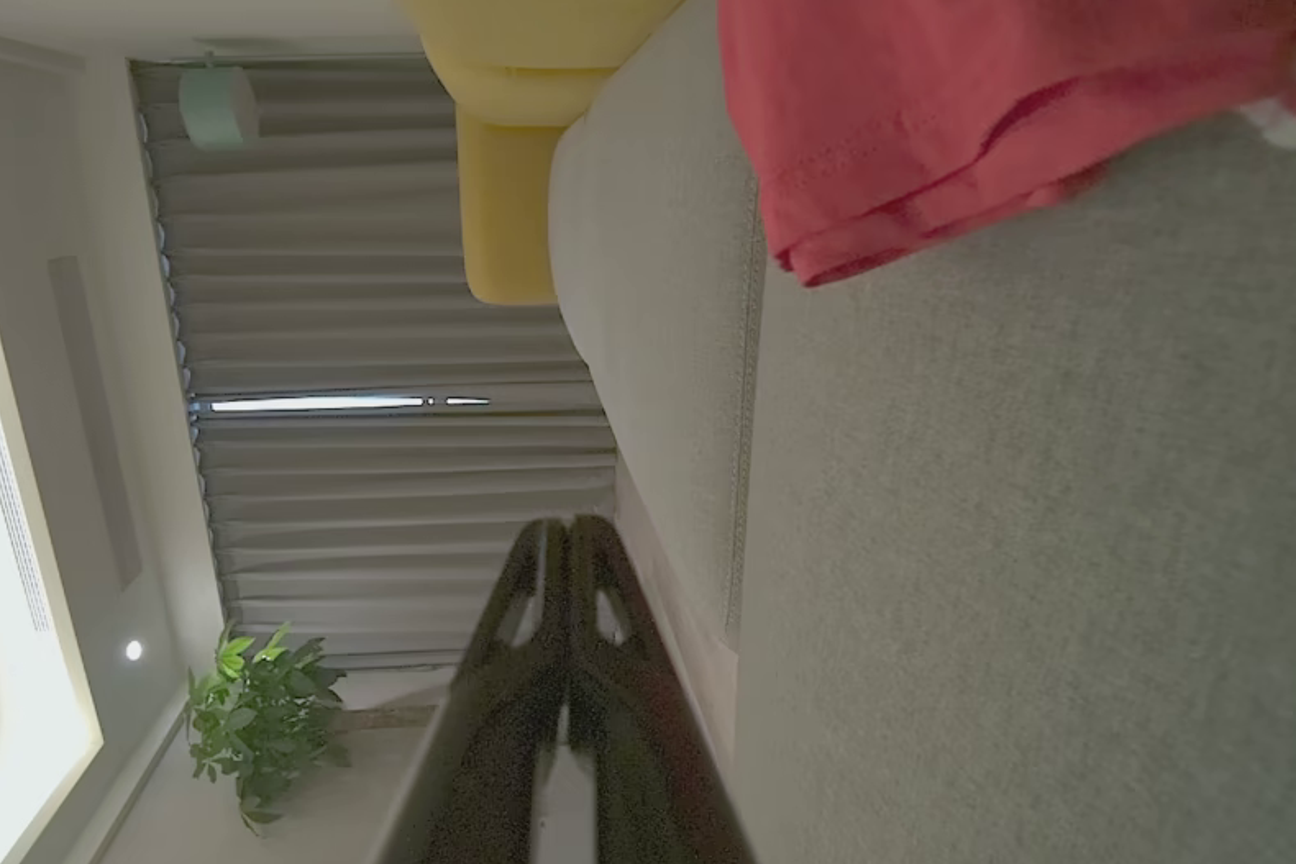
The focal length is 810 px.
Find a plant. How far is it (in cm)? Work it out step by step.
Pixel: (263, 702)
Edges: (194, 774), (330, 669)
Size in the image = sqrt((330 - 194)^2 + (774 - 669)^2) = 172 px
Real size: about 70.6 cm
Distance = focal length * real size / size in the image = 810 * 70.6 / 172 = 332.5 cm
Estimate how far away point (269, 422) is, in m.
3.811
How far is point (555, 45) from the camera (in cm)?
117.6
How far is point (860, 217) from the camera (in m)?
0.176
